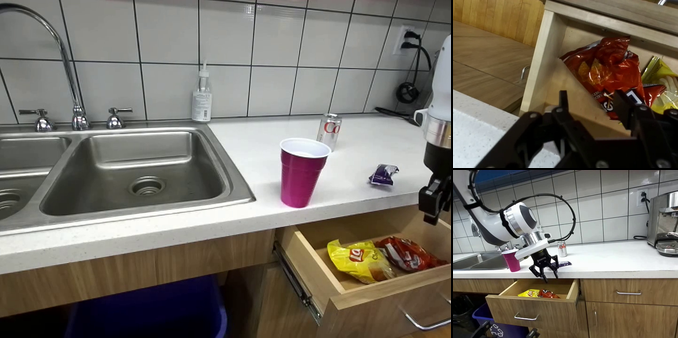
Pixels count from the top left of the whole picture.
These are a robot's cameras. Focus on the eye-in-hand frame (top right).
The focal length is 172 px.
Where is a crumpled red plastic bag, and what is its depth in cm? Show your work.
Position in the image: (610, 70)
Edge pixels: (585, 88), (637, 56)
Size in pixels = √((637 - 585)² + (88 - 56)²) = 61 px
True size ≈ 8.3 cm
Distance from the camera = focal length × true size / size in pixels = 172 × 8.3 / 61 = 23.4 cm
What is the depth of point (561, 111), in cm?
12.3
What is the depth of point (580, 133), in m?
0.09
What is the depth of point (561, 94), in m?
0.15
